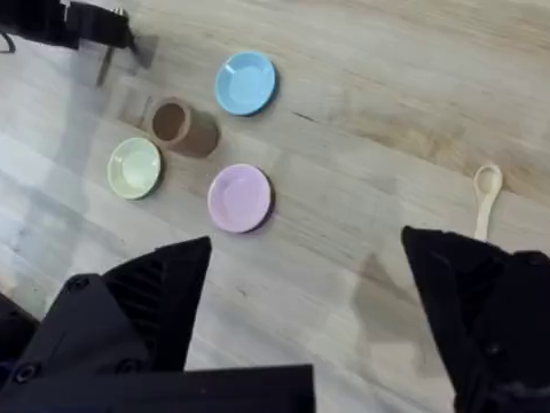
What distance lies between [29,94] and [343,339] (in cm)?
57.3

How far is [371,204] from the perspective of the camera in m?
0.434

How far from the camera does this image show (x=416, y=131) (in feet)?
1.397

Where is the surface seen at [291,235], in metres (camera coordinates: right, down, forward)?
(0.019, 0.032, 0.463)

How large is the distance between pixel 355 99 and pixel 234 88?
0.150 metres

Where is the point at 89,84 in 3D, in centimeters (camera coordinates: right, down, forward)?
(-25.9, -17.2, 60.4)

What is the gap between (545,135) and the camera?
0.379 meters

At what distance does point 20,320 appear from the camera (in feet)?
1.831

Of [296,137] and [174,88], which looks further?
[174,88]

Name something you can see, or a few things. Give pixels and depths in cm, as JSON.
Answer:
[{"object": "pink plate", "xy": [237, 196], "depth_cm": 48.6}, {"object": "cup", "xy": [180, 124], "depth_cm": 49.7}, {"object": "spoon", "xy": [485, 196], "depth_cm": 39.0}]

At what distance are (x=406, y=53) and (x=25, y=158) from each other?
0.544 metres

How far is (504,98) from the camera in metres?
0.397

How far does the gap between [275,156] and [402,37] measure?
0.625 feet

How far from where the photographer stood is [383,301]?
41.7 centimetres

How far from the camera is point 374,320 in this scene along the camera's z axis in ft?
1.372

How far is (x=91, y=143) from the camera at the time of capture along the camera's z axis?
0.588 meters

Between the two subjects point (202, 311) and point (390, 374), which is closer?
point (390, 374)

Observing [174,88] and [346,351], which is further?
[174,88]
